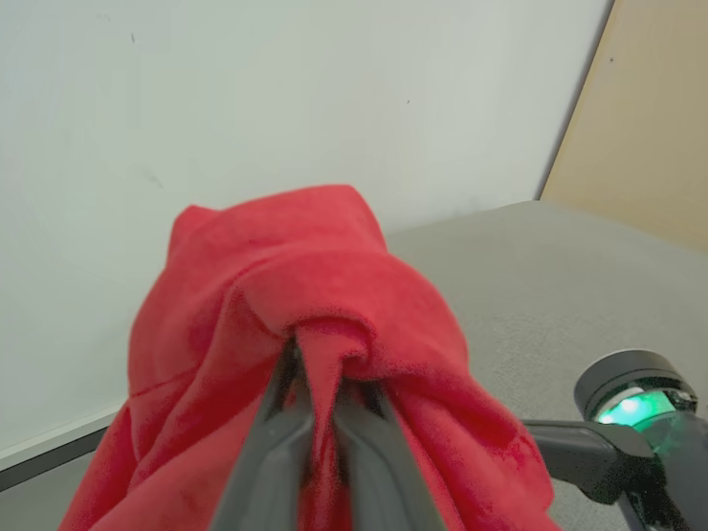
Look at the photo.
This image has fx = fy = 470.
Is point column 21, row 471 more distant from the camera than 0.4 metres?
Yes
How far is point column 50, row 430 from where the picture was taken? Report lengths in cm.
62.6
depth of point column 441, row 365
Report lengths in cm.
9.6
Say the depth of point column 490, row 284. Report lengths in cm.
71.2
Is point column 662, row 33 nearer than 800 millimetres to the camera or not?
No
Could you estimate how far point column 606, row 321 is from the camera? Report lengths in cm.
67.5
